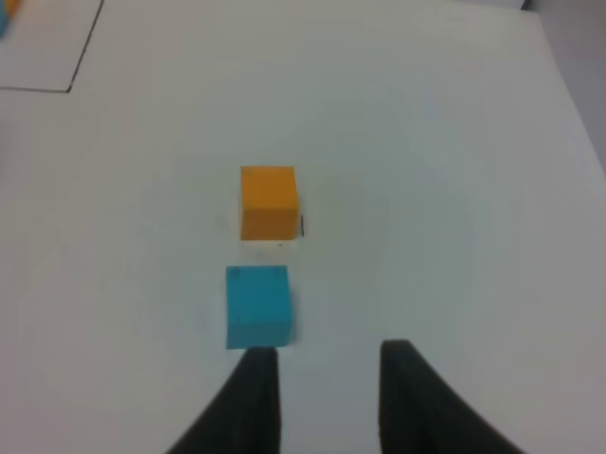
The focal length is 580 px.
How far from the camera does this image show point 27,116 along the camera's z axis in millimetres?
493

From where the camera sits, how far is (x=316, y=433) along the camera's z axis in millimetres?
353

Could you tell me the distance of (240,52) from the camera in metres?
0.587

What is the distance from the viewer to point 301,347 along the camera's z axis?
1.274 feet

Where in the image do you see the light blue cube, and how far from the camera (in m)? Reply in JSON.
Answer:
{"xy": [258, 305], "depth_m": 0.363}

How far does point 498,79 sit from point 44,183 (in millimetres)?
453

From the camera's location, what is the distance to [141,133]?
0.497 meters

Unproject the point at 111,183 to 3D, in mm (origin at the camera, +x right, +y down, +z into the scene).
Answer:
(-153, -35, 458)

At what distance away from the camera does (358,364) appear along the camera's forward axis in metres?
0.385

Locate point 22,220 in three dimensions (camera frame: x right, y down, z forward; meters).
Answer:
(-0.207, -0.005, 0.426)

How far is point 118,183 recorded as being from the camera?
0.459m

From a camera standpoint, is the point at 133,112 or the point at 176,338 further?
the point at 133,112

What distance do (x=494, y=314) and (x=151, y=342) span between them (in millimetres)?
244

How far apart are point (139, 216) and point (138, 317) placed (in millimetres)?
88

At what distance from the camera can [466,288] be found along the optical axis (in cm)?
43.7

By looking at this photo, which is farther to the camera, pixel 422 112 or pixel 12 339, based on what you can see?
pixel 422 112

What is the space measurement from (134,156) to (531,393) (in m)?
0.350

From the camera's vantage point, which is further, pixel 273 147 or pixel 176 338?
pixel 273 147

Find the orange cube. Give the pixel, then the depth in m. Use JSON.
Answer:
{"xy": [267, 200], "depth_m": 0.410}
